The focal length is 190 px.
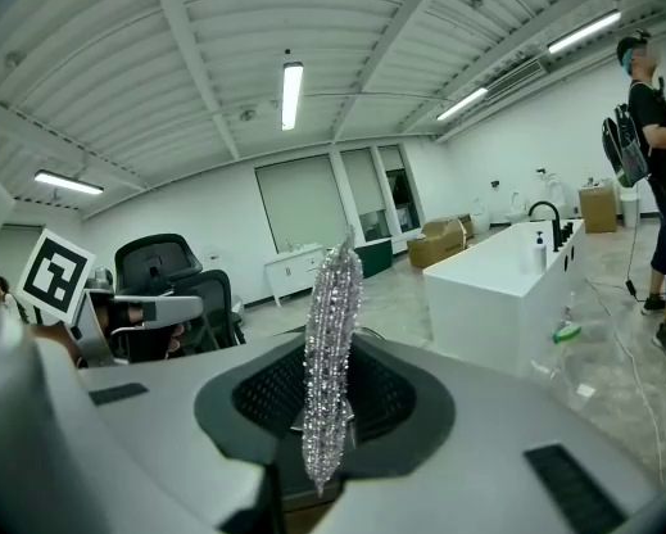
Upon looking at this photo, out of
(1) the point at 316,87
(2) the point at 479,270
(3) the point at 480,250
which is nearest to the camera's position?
(2) the point at 479,270

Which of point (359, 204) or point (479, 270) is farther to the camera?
point (359, 204)

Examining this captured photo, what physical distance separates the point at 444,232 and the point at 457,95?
2.496m

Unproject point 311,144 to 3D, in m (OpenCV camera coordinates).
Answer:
(-0.415, -2.285, 3.184)

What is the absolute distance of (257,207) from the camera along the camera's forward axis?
325.0cm

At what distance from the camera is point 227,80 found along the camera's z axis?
131.1cm

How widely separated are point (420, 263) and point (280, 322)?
2.253 meters

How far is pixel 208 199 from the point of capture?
2974 millimetres

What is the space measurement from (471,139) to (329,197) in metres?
3.539

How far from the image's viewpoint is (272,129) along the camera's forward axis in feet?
8.517

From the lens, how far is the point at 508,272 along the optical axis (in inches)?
32.47

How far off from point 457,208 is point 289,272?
4.299 m

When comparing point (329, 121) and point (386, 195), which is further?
point (386, 195)

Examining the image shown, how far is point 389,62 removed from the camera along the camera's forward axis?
1.561 metres

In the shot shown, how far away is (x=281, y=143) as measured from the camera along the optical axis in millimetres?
3041

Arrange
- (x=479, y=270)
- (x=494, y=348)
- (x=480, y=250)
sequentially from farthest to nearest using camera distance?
(x=480, y=250)
(x=479, y=270)
(x=494, y=348)

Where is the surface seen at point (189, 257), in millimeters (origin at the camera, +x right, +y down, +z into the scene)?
(-568, -23, 668)

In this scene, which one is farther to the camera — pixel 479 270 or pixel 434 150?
pixel 434 150

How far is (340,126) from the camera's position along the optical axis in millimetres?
2802

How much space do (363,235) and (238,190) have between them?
258.1cm

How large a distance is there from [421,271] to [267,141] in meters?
3.440

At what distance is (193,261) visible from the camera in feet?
2.220

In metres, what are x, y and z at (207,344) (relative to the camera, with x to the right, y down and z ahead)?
(-0.355, 0.231, 0.492)
